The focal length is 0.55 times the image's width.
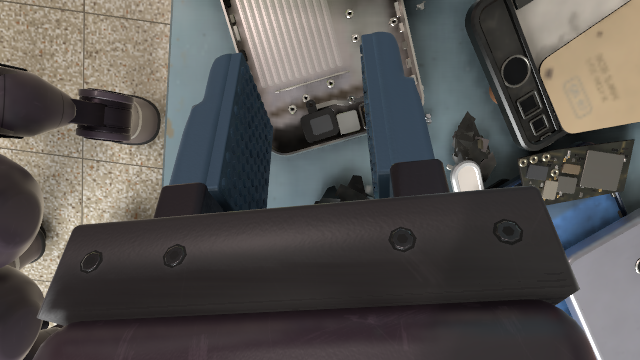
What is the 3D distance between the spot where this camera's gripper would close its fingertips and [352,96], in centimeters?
3.2

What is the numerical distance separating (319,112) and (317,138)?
11 millimetres

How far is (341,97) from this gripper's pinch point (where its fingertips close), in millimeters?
33

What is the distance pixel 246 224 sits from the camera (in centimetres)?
7.0

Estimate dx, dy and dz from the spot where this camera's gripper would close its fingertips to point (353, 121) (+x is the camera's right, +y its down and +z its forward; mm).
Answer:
(18, 7, 28)

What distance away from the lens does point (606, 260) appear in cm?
15.6

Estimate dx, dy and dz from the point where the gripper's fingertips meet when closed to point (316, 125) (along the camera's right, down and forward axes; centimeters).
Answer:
(0.2, 0.9, 2.7)

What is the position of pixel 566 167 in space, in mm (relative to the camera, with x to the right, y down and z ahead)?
(106, -5, 154)

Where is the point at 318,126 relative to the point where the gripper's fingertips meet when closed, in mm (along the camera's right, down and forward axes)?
(3, 10, 27)

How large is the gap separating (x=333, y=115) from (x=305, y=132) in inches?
0.56

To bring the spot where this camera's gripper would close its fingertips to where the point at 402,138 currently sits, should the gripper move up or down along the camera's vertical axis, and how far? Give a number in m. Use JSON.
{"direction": "down", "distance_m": 0.023}

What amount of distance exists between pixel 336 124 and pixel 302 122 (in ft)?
0.05

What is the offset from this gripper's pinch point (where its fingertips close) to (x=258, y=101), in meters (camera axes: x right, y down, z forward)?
(-0.019, 0.005, 0.000)

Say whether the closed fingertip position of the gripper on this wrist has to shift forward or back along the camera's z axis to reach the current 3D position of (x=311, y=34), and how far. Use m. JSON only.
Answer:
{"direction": "forward", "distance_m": 0.025}

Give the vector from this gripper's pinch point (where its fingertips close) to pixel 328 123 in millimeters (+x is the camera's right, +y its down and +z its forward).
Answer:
(7, 8, 27)

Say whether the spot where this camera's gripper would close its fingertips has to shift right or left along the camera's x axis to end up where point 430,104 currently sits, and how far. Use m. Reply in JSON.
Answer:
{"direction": "right", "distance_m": 0.052}

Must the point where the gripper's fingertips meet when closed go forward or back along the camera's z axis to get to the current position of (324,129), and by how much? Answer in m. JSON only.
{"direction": "forward", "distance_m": 0.027}

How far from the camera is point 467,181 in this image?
157mm

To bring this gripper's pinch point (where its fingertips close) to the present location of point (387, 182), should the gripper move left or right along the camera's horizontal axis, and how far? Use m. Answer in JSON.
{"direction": "right", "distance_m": 0.019}

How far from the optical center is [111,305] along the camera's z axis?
0.214 feet
